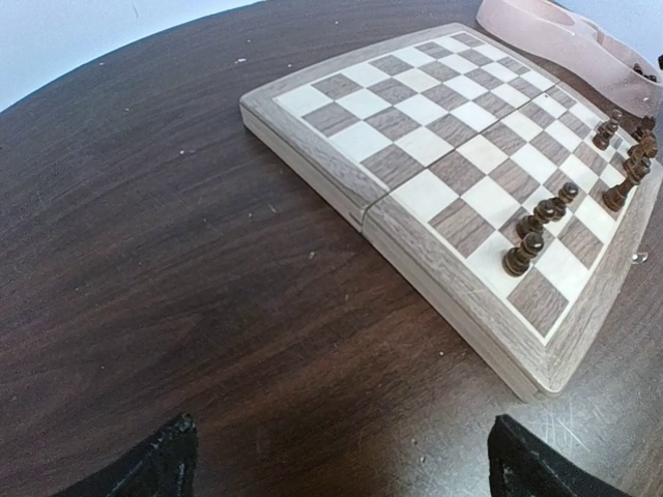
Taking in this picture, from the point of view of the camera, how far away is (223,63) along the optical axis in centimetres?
31.2

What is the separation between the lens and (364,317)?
18.7 centimetres

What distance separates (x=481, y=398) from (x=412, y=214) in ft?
0.352

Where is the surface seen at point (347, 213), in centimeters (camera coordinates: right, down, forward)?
(0.4, -2.7, 20.9)

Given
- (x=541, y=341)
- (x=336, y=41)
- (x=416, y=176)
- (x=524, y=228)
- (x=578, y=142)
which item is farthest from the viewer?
(x=336, y=41)

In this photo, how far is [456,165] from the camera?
0.210 m

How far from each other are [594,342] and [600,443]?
0.215 ft

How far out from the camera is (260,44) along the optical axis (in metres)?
0.333

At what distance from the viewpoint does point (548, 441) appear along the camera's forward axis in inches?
5.99

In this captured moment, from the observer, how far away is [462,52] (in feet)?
0.959

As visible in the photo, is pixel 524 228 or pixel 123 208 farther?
pixel 123 208

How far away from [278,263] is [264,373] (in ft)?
0.211

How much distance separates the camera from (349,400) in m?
0.166

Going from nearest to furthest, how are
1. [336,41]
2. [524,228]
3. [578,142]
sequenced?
[524,228] → [578,142] → [336,41]

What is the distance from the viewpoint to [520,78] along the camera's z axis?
27.6 centimetres

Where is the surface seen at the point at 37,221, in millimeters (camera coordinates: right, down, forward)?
(-252, -31, 213)

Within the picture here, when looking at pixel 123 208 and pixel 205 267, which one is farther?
pixel 123 208

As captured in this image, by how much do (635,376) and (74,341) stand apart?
36.6 centimetres

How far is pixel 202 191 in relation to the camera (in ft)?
0.744

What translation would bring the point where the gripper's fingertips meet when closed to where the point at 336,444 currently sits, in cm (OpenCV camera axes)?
(-0.3, 3.8, 6.1)

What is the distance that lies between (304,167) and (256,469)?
18.0 cm

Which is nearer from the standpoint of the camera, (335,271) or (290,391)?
(290,391)

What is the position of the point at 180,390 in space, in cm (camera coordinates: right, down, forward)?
(-8.5, 7.0, 16.3)

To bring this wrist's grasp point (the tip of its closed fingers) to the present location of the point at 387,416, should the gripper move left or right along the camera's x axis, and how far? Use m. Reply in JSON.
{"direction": "right", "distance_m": 0.023}

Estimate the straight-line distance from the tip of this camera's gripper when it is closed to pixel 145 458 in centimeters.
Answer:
5.6

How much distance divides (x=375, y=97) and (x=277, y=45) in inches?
6.88

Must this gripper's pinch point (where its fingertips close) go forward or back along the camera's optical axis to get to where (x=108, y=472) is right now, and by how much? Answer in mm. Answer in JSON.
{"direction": "back", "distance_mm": 37}
